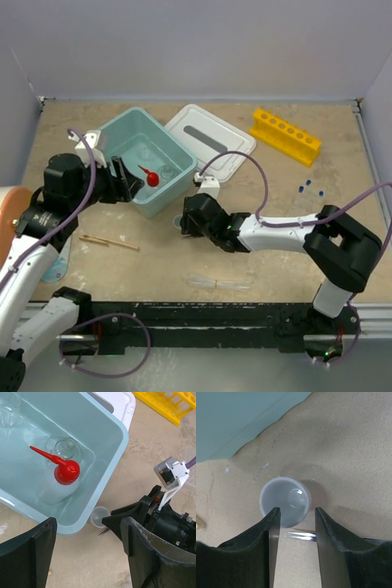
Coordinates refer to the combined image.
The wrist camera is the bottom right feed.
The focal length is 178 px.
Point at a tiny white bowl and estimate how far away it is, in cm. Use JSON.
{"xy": [285, 499], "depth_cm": 16.8}
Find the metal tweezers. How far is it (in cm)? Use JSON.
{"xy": [304, 535], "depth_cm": 18.9}
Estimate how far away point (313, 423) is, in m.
0.17
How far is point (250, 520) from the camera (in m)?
0.21
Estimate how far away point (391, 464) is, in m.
0.15
